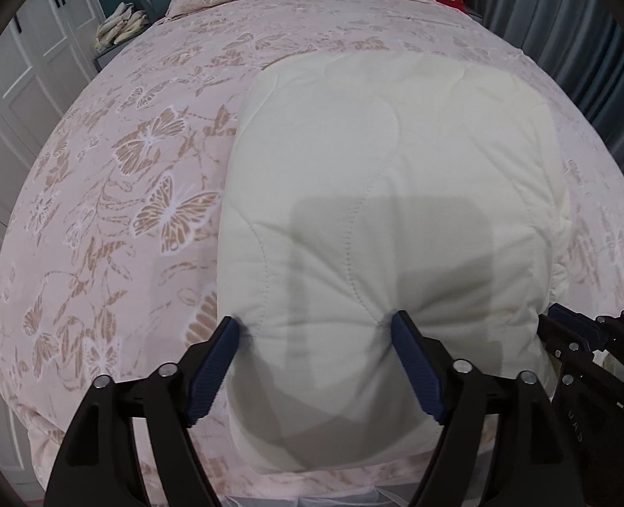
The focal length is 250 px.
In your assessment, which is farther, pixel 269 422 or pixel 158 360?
pixel 158 360

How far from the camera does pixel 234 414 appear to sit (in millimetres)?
112

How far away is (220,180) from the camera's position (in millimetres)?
245

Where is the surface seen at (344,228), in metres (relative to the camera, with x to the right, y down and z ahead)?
(0.015, -0.011, 0.115)

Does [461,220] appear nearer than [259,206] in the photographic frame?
Yes

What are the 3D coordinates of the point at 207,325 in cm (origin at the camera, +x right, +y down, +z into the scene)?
(-8.4, 5.8, 18.6)

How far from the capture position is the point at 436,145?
0.113 metres

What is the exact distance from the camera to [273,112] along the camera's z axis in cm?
14.2

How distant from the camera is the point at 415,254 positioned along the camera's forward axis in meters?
0.108

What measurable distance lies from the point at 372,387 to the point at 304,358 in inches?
1.35

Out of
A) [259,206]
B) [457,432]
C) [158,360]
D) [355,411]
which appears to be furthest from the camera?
[158,360]

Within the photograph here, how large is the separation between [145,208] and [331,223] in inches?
9.12

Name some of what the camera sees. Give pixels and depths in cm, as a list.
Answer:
- bed (107, 213): 24.0 cm

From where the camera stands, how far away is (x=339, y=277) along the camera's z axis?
0.371 feet

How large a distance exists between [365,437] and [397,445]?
0.72 inches

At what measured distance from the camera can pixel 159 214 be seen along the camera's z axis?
232mm

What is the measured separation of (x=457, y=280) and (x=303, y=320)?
7.3 centimetres

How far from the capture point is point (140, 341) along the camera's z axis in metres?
0.179
